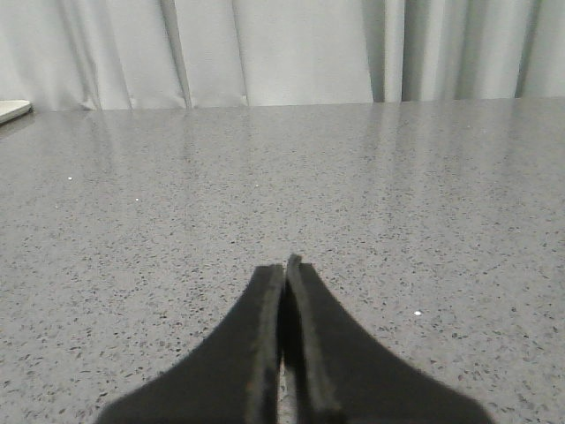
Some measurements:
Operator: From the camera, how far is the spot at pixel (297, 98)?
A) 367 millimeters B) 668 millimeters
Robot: B
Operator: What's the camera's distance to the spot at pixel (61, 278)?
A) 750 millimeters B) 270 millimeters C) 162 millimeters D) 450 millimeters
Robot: B
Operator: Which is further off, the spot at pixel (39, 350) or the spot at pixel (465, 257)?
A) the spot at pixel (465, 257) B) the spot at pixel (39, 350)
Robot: A
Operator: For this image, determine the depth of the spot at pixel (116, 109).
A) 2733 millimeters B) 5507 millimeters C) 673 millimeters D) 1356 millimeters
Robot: C
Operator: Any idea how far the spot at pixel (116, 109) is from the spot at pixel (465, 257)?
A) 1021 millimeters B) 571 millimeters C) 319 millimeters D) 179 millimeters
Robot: B
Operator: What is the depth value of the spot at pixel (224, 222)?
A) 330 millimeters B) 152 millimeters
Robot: A
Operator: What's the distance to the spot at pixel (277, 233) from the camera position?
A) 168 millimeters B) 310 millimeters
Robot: B
